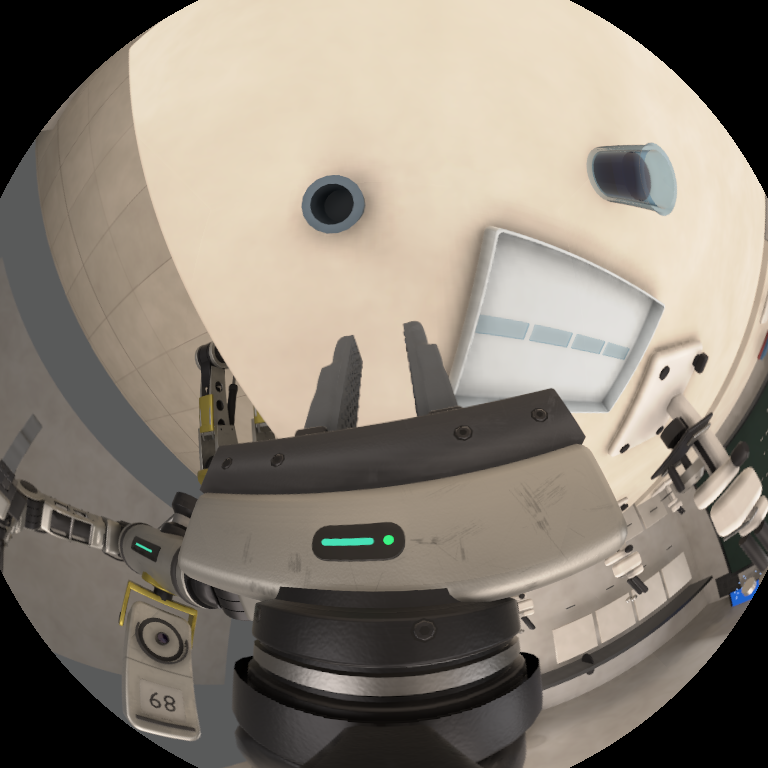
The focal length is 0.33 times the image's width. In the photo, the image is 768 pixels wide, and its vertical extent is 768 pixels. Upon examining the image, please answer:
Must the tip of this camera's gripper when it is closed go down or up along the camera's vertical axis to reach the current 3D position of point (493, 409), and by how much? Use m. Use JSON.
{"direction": "down", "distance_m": 0.031}

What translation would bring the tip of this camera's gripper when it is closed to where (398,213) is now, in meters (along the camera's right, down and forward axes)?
(0.016, -0.150, 0.072)

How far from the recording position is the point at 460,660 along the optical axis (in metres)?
0.022

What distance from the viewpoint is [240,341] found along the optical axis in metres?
0.311

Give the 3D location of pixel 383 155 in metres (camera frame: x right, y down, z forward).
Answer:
(0.000, -0.226, 0.183)

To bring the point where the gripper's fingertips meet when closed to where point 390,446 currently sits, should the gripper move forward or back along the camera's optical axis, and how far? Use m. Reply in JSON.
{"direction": "back", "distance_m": 0.089}

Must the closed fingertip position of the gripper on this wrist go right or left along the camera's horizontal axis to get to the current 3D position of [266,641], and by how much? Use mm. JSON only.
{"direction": "left", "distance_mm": 19}

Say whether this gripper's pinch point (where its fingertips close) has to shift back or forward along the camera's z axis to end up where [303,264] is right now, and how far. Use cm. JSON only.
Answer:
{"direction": "forward", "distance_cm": 10.4}

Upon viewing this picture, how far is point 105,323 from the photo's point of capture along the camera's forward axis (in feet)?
3.230

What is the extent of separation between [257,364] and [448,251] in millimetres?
289

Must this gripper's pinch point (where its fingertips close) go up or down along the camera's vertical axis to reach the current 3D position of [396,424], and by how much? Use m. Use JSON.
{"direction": "down", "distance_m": 0.035}

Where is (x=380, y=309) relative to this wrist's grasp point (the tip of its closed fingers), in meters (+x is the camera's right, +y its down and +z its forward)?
(-0.003, -0.063, 0.141)

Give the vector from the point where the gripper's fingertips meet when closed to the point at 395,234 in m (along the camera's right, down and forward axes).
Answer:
(0.013, -0.132, 0.087)

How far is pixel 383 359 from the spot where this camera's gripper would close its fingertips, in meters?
0.184

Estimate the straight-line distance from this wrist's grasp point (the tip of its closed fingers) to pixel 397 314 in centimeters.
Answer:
15.7

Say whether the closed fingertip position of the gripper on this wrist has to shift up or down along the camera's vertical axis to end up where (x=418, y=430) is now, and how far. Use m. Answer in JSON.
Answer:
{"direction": "down", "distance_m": 0.036}

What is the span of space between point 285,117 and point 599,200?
37.8 centimetres

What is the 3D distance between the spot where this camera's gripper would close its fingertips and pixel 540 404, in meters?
0.106

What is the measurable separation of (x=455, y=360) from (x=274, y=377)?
0.254 m

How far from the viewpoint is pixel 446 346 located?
324mm
